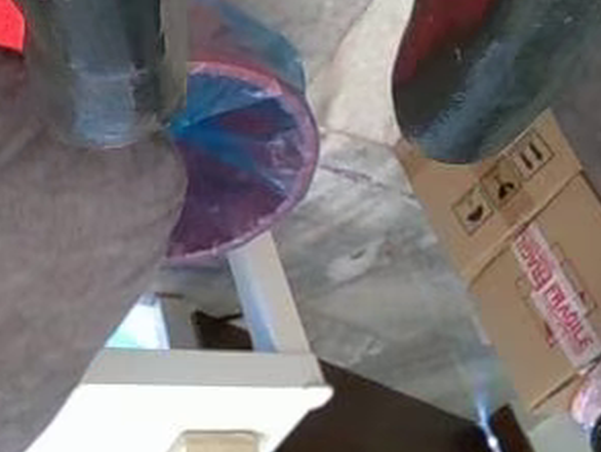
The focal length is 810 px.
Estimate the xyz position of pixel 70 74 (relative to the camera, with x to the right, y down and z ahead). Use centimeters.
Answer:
(-2.2, -1.5, 7.7)

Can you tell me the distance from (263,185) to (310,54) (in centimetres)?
28.3

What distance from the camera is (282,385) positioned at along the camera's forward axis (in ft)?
3.113

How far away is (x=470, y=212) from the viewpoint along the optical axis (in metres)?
1.072

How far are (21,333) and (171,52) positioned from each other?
304 millimetres

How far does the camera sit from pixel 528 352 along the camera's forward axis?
0.993 metres

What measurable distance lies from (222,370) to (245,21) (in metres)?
0.404

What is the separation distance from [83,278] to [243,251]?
73.0 cm

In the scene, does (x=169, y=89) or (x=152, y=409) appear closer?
(x=169, y=89)

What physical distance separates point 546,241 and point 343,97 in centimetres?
32.0

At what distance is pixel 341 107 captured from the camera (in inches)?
44.01

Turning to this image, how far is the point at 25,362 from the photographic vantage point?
1.227ft

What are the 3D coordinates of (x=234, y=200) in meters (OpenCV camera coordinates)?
(-0.069, -0.027, 0.839)

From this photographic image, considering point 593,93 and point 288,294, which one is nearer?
point 593,93

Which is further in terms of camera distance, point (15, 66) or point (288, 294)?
point (288, 294)

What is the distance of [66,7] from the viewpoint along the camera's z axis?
6.5cm

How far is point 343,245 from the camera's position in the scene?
1364 mm

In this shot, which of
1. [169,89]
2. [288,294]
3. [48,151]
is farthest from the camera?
[288,294]

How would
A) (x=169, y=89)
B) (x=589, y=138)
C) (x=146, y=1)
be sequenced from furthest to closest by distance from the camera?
(x=589, y=138), (x=169, y=89), (x=146, y=1)

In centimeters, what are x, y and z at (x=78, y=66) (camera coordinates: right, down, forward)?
(-2.1, -1.5, 7.5)

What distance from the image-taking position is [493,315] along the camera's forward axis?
1.034 meters

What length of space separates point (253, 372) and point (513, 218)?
36.8cm

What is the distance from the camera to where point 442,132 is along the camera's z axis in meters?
0.094
